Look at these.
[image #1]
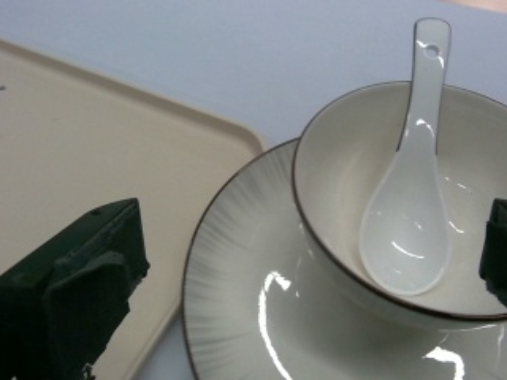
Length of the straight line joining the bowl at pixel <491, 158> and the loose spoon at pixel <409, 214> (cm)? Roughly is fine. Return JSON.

{"value_cm": 5}

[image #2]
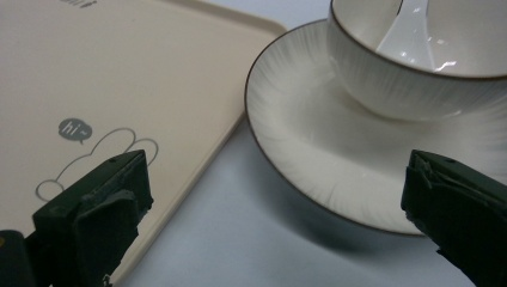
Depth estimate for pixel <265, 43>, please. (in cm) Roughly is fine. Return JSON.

{"value_cm": 25}

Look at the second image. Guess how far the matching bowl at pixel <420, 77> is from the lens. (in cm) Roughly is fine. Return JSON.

{"value_cm": 12}

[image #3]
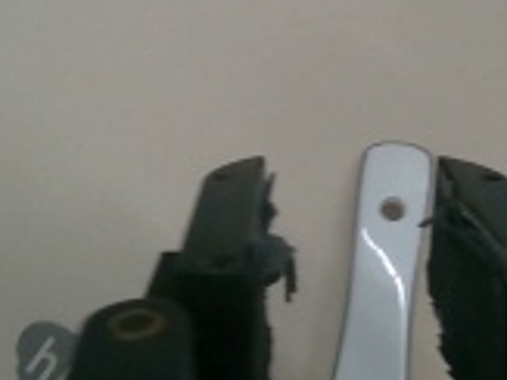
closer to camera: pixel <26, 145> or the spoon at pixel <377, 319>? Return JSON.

{"value": "spoon at pixel <377, 319>"}

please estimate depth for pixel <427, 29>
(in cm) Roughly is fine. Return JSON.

{"value_cm": 18}

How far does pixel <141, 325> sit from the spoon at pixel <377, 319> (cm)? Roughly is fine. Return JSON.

{"value_cm": 10}

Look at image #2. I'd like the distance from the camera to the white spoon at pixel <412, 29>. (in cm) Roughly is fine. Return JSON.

{"value_cm": 18}

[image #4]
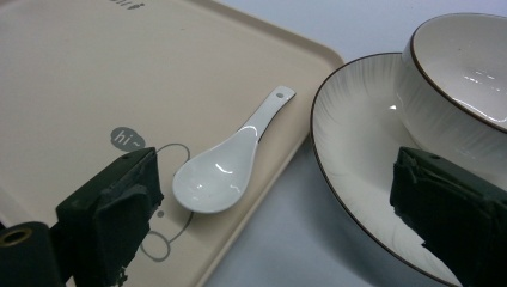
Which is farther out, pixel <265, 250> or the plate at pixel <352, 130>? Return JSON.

{"value": "plate at pixel <352, 130>"}

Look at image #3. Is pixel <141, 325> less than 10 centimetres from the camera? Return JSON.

{"value": true}

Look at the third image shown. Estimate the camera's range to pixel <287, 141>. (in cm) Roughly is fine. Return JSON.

{"value_cm": 18}

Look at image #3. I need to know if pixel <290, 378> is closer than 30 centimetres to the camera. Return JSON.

{"value": true}

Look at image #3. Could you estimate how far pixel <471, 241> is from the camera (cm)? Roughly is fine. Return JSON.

{"value_cm": 9}

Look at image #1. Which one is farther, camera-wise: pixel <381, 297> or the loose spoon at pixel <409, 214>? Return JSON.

{"value": "loose spoon at pixel <409, 214>"}

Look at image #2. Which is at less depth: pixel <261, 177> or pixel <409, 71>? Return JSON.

{"value": "pixel <409, 71>"}

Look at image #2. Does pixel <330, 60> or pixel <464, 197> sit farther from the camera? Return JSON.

{"value": "pixel <330, 60>"}

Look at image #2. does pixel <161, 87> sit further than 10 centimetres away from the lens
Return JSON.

{"value": true}

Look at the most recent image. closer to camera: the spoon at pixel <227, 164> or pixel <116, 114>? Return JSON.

{"value": "spoon at pixel <227, 164>"}

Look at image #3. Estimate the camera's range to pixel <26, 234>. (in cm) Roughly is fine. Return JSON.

{"value_cm": 19}

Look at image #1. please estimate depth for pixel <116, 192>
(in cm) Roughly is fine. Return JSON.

{"value_cm": 24}

